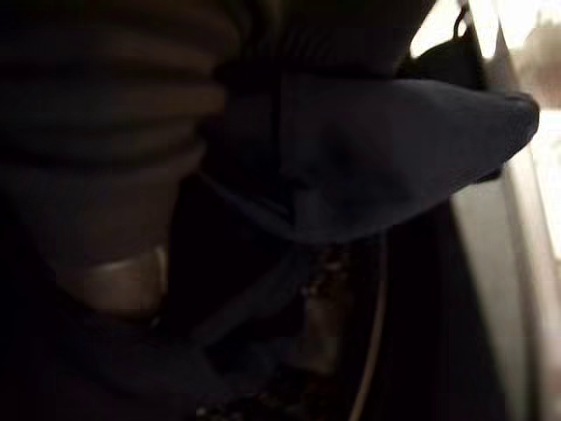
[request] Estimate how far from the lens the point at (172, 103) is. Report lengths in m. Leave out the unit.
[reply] 0.064
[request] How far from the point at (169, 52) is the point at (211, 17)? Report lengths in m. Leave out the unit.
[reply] 0.012
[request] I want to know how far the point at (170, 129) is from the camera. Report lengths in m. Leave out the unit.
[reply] 0.066
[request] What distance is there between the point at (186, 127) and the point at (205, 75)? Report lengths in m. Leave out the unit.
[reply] 0.013
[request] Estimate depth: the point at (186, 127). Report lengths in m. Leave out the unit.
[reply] 0.069
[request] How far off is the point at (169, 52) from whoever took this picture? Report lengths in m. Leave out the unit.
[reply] 0.058
